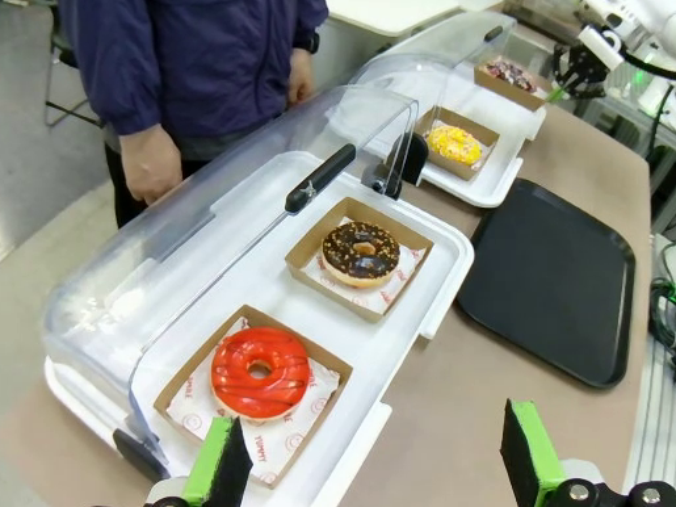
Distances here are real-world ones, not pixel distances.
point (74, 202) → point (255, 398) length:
66 inches.
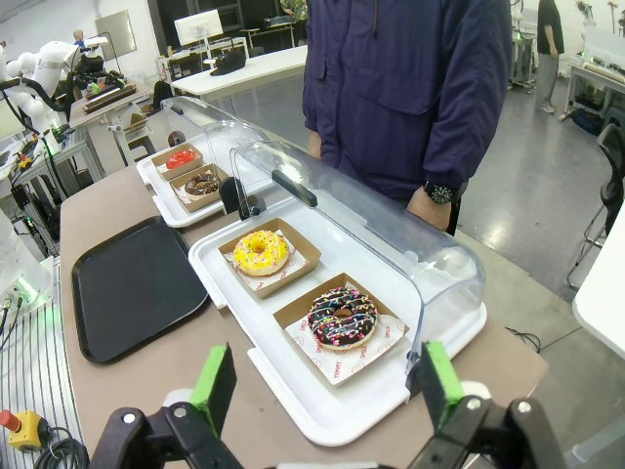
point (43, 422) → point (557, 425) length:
57 inches.
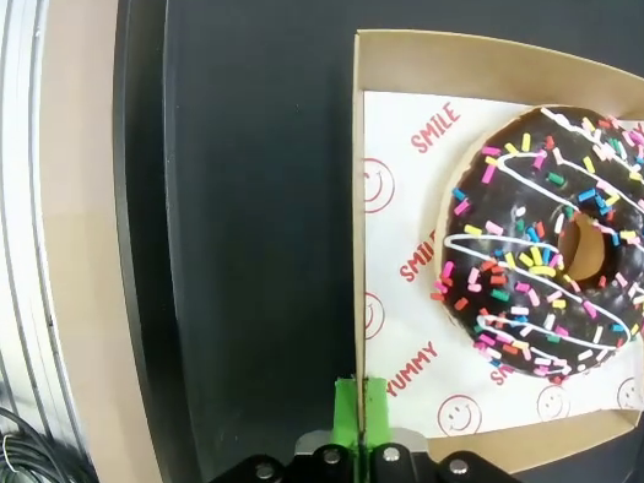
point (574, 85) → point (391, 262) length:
3 inches.
